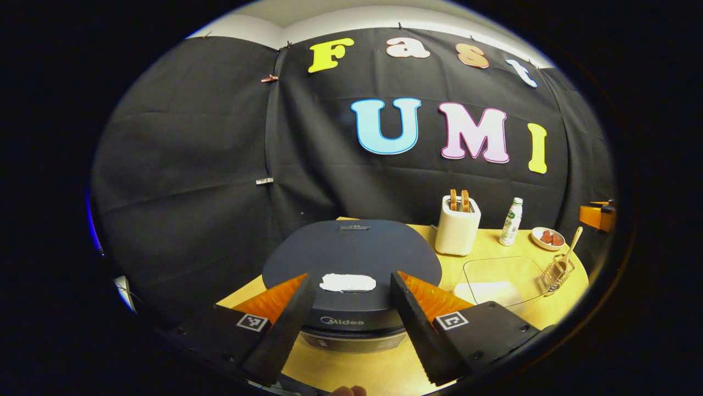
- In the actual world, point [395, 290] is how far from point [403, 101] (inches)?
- About 32.3 inches.
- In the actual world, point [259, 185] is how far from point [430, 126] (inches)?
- About 36.1 inches.
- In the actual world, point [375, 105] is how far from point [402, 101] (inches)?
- About 5.2 inches.
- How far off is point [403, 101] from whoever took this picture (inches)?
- About 25.8 inches.
